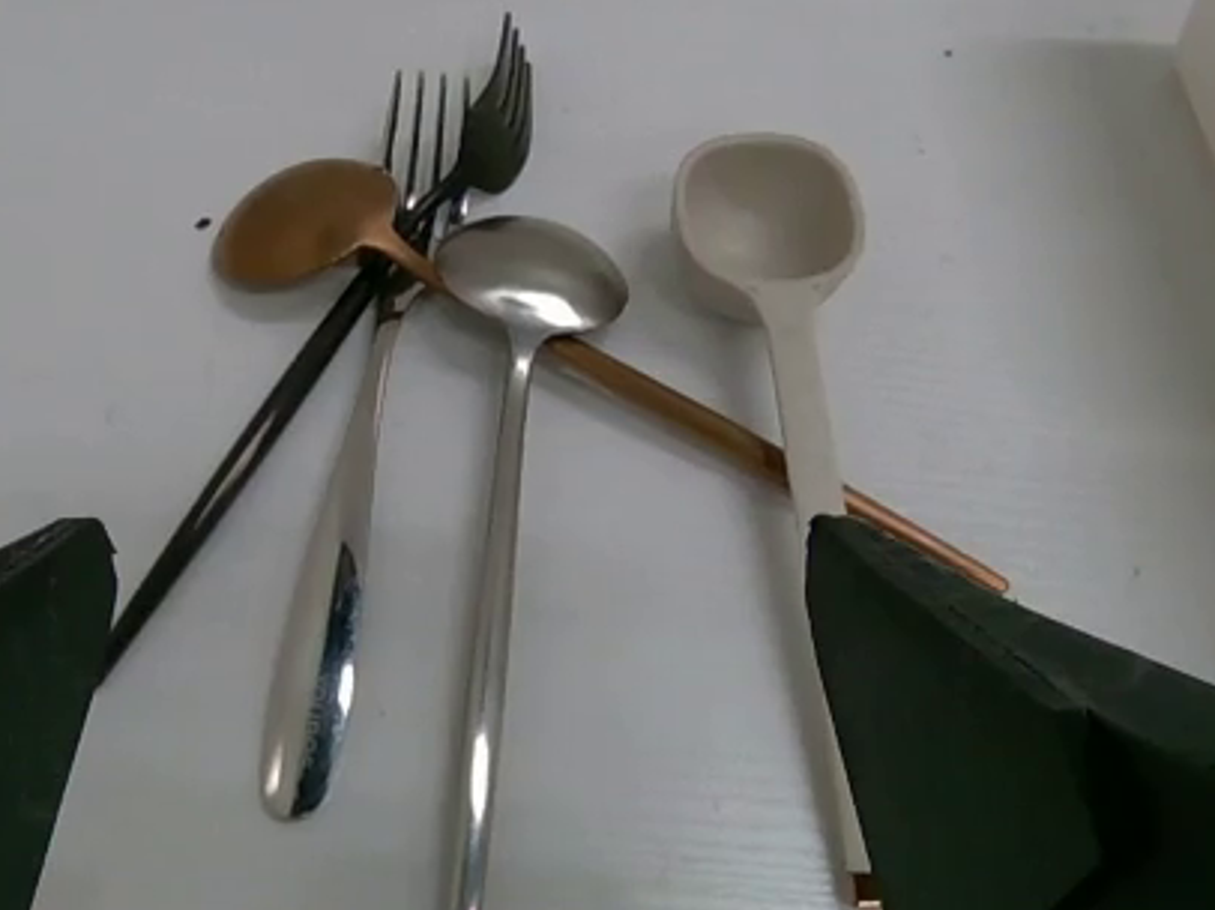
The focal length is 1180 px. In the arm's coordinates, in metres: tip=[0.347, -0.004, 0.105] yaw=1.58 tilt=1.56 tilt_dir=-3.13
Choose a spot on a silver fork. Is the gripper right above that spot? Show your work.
Silver fork: at (312, 695)
Spot straight below the gripper: (465, 798)
Gap right in the image ≈ -0.030 m
Gap up in the image ≈ 0.020 m
Image right, in the arm's axes = (cos(yaw), sin(yaw)) = (cos(1.58), sin(1.58)) = (-0.009, 1.000)
Image up, in the arm's axes = (-sin(yaw), cos(yaw)) = (-1.000, -0.009)
Move = gap right × image right + gap up × image up = -0.030 × (-0.009, 1.000) + 0.020 × (-1.000, -0.009) = (-0.020, -0.030) m
Goal = tip + move = (0.347, -0.004) + (-0.020, -0.030) = (0.327, -0.034) m
Length of the move = √((-0.020)² + (-0.030)²) = 0.036 m
Lined up (within 0.02 m)? 0.036 ≥ 0.02, so no
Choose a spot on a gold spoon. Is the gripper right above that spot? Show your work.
Gold spoon: at (312, 217)
Spot straight below the gripper: (465, 798)
Gap right in the image ≈ -0.040 m
Gap up in the image ≈ 0.139 m
Image right, in the arm's axes = (cos(yaw), sin(yaw)) = (cos(1.58), sin(1.58)) = (-0.009, 1.000)
Image up, in the arm's axes = (-sin(yaw), cos(yaw)) = (-1.000, -0.009)
Move = gap right × image right + gap up × image up = -0.040 × (-0.009, 1.000) + 0.139 × (-1.000, -0.009) = (-0.139, -0.041) m
Goal = tip + move = (0.347, -0.004) + (-0.139, -0.041) = (0.208, -0.045) m
Length of the move = √((-0.139)² + (-0.041)²) = 0.145 m
Lined up (within 0.02 m)? 0.145 ≥ 0.02, so no
